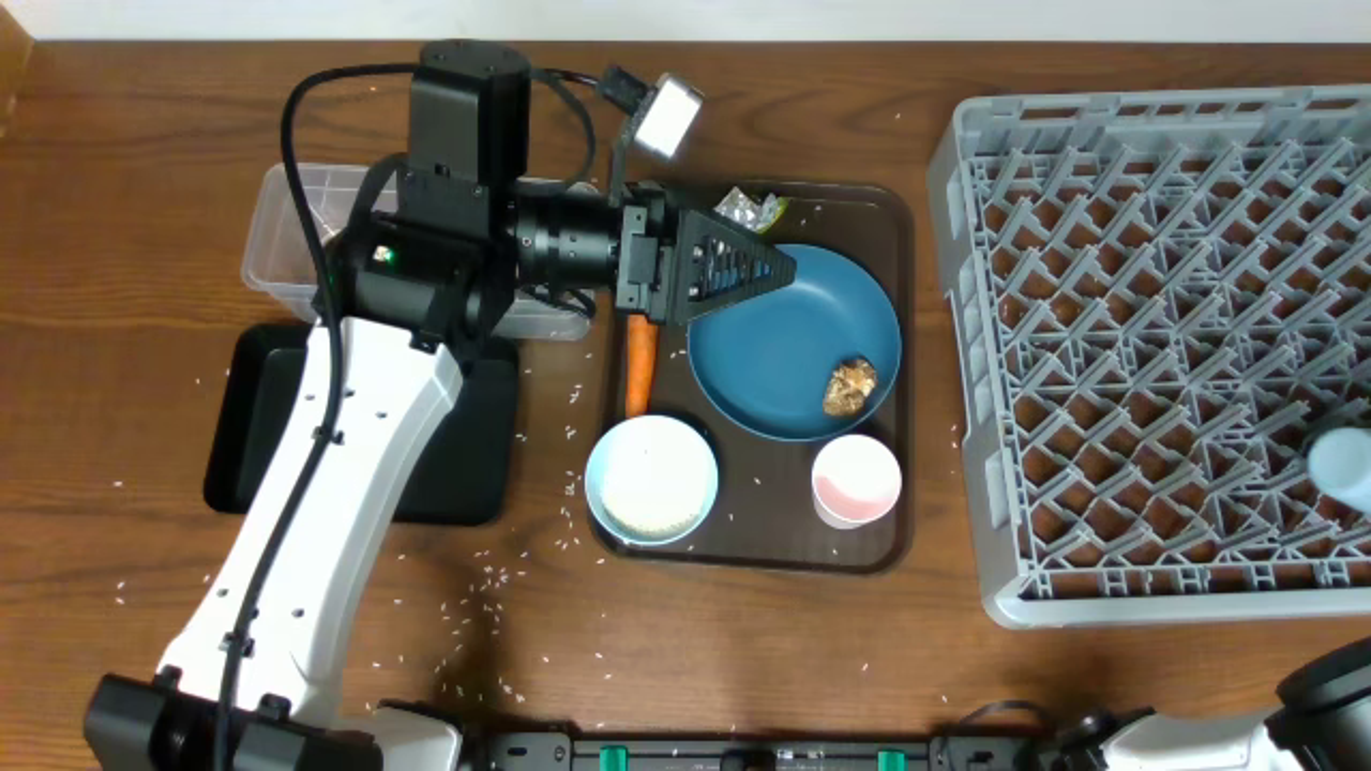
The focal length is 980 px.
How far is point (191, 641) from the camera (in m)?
0.405
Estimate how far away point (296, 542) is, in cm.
42.2
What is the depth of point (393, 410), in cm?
45.0
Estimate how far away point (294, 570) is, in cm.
41.8
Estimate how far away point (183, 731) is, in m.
0.448
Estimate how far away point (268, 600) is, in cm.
41.3
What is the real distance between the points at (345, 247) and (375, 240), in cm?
1.5
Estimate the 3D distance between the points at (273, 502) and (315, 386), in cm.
5.7
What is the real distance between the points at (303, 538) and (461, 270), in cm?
14.4
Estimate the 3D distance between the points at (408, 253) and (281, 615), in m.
0.178
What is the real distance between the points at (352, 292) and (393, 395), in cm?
5.8
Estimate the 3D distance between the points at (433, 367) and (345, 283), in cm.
6.1
